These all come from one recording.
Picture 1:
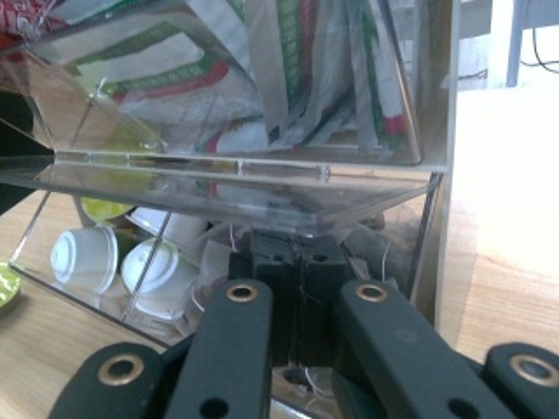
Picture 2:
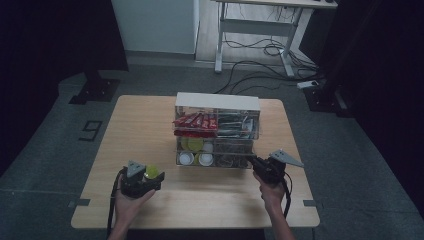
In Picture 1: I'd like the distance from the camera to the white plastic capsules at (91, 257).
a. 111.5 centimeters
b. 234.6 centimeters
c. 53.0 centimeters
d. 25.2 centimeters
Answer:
d. 25.2 centimeters
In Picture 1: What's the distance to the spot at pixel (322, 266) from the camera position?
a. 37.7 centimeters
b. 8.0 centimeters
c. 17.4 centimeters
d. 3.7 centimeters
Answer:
b. 8.0 centimeters
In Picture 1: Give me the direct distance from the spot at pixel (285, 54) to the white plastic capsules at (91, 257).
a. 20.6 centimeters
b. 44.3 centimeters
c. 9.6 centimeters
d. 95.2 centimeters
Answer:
a. 20.6 centimeters
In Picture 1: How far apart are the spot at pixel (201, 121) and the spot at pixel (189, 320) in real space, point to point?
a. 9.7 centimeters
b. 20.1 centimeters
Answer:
a. 9.7 centimeters
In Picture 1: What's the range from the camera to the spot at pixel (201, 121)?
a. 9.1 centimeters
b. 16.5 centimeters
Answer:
b. 16.5 centimeters
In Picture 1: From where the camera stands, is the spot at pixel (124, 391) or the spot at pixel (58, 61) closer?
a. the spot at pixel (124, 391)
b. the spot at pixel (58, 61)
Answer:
a. the spot at pixel (124, 391)
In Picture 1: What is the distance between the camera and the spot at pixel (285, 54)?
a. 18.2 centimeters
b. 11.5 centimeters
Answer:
b. 11.5 centimeters
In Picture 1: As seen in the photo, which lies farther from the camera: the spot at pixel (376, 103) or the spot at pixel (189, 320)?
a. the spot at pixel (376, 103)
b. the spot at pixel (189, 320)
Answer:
b. the spot at pixel (189, 320)
